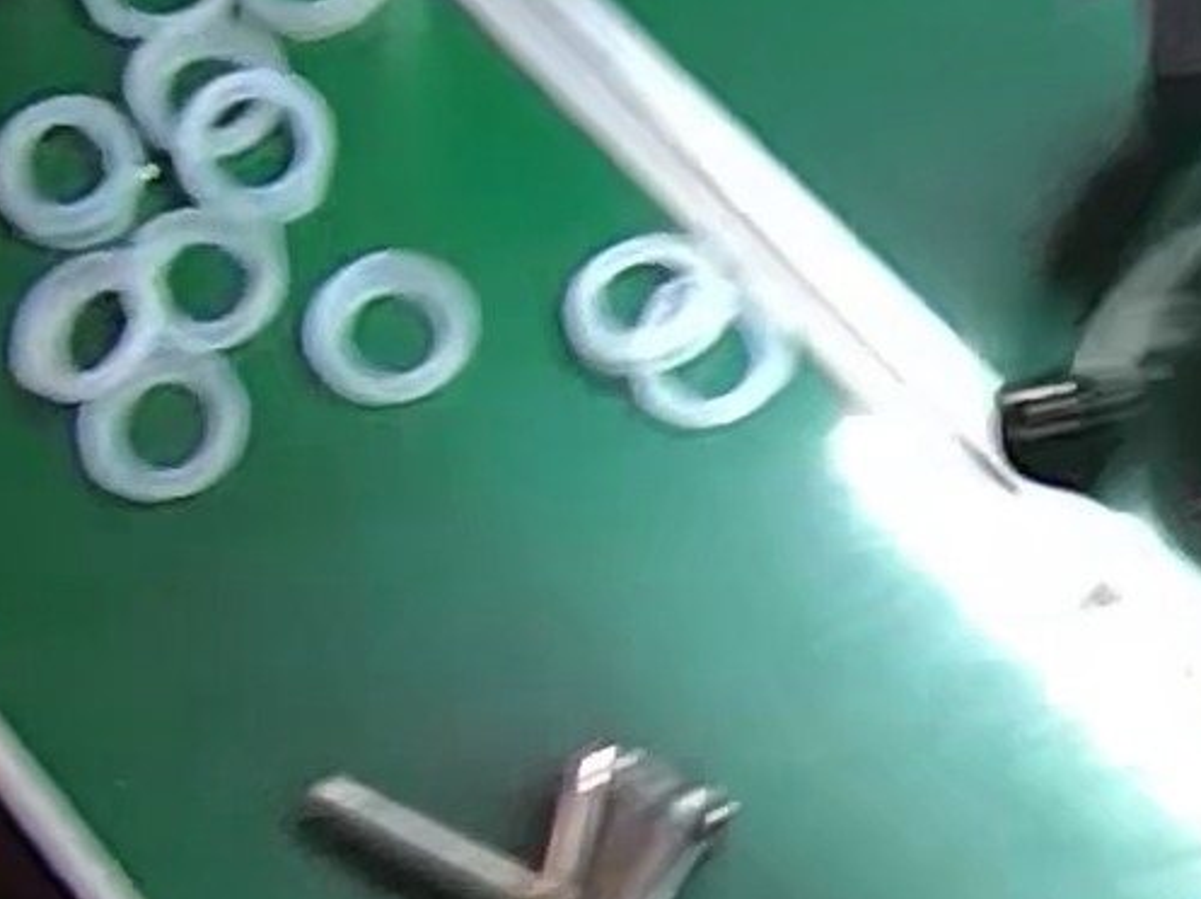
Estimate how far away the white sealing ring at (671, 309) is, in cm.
64.4
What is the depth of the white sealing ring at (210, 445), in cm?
63.7
